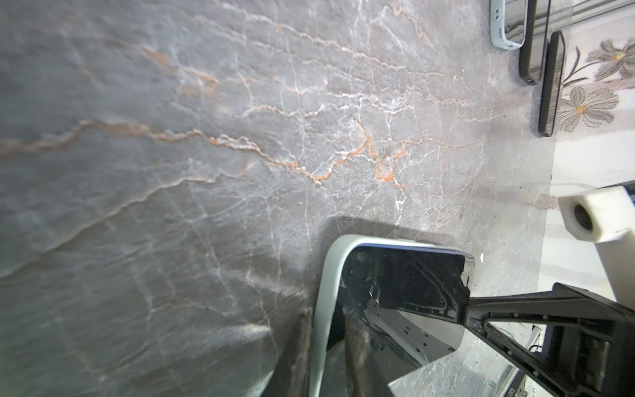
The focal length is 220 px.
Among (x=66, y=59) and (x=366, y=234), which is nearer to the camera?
(x=66, y=59)

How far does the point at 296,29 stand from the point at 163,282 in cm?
9.3

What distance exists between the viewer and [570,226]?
0.173 m

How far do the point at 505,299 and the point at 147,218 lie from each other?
22.4 cm

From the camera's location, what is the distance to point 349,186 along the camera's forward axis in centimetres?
10.9

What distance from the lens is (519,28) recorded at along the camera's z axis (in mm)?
221

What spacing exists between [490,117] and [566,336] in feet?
0.583

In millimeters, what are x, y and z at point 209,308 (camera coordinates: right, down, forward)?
(-38, 35, 74)

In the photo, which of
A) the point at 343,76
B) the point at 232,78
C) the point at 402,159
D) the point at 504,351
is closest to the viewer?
the point at 232,78

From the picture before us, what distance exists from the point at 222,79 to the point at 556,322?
0.231 metres

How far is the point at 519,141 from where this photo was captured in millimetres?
301

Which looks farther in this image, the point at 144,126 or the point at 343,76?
the point at 343,76

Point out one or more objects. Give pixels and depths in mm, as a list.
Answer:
- pale phone case (324,295): 98 mm

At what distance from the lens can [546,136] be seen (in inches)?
15.53

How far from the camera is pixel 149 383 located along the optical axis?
0.065 meters

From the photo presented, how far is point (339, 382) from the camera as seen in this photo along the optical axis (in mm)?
96

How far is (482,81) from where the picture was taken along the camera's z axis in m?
0.201

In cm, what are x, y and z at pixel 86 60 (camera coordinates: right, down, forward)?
(-5.6, -3.0, 5.2)
